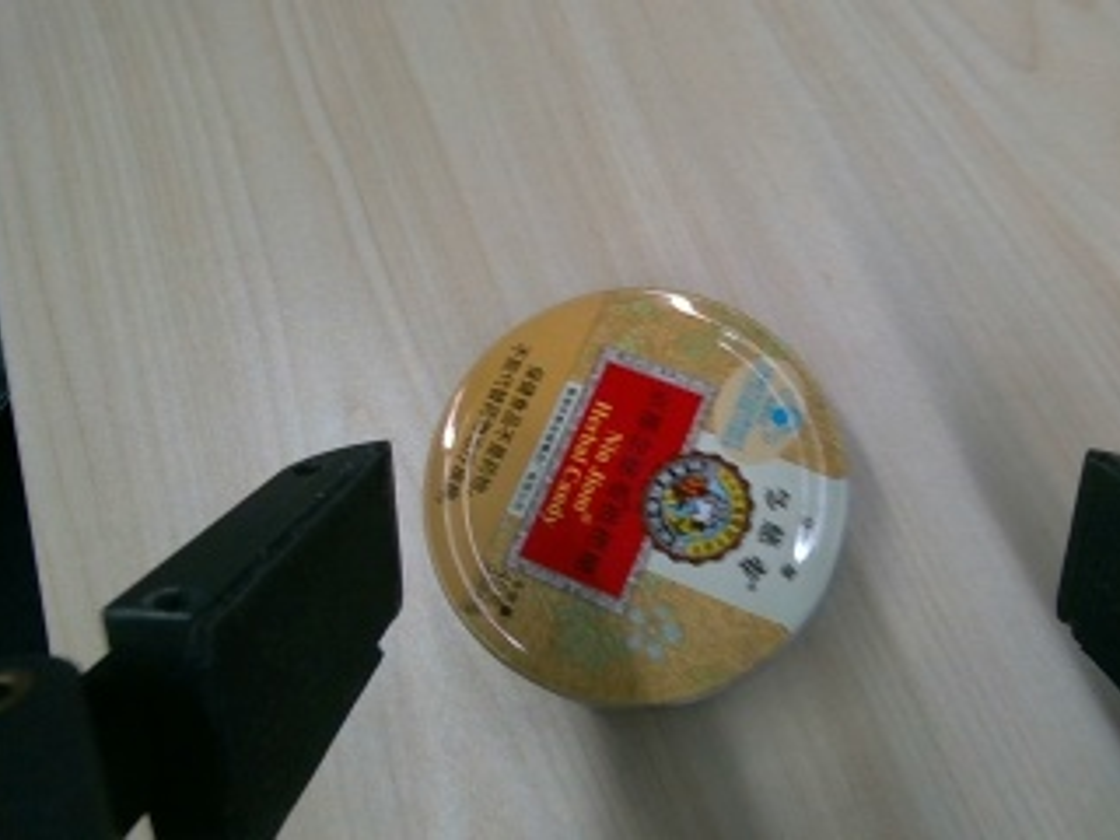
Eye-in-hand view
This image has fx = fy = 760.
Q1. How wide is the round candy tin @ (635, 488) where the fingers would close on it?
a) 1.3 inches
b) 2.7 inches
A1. b)

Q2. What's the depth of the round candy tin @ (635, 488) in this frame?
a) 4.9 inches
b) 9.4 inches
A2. a)

